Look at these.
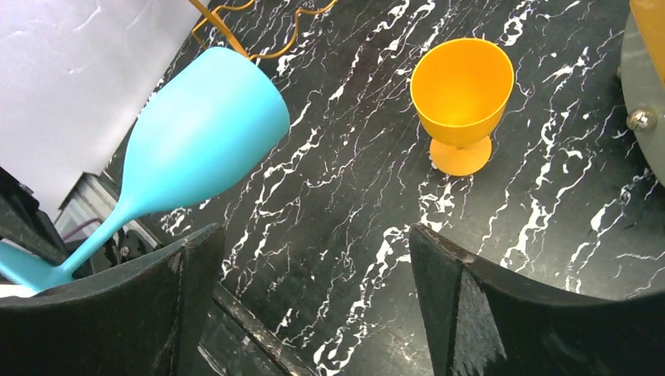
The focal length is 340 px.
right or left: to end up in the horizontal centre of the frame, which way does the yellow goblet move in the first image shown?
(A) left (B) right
A
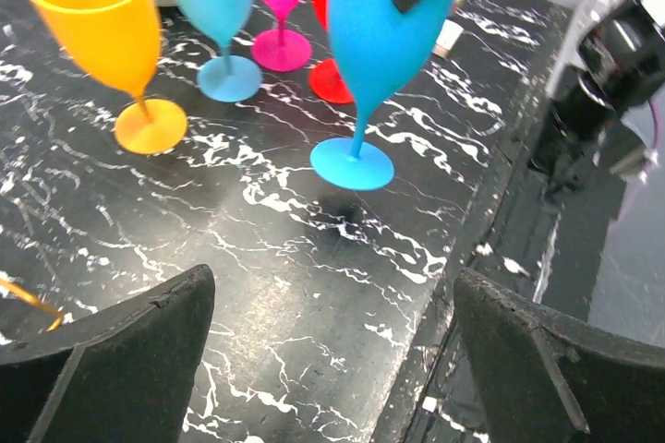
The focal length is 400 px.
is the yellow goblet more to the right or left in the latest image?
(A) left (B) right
A
